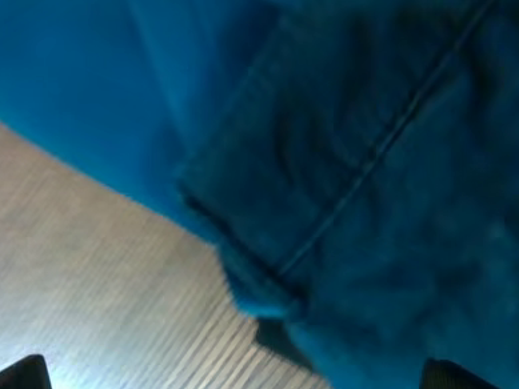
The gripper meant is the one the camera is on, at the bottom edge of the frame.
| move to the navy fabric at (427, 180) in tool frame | 5.9 cm right; 2.5 cm up; 6.0 cm forward |
